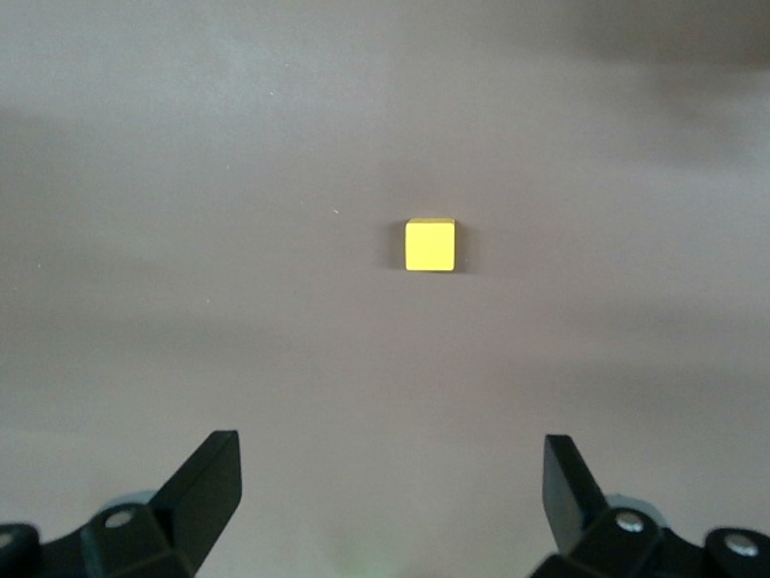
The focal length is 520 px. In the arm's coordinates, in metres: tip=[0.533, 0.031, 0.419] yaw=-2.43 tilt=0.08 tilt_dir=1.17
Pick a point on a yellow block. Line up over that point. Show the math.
Yellow block: at (429, 237)
Going straight down, the gripper lands at: (443, 262)
Error right in the image ≈ -0.013 m
Error up in the image ≈ 0.026 m
Image right, in the arm's axes = (cos(yaw), sin(yaw)) = (cos(-2.43), sin(-2.43)) = (-0.757, -0.653)
Image up, in the arm's axes = (-sin(yaw), cos(yaw)) = (0.653, -0.757)
Move = error right · image right + error up · image up = -0.013 · (-0.757, -0.653) + 0.026 · (0.653, -0.757) = (0.027, -0.011) m
New position = tip + move = (0.533, 0.031) + (0.027, -0.011) = (0.560, 0.020) m
Length of the move = √(0.027² + (-0.011)²) = 0.029 m
Lined up to begin with (within 0.02 m)? 0.029 ≥ 0.02, so no
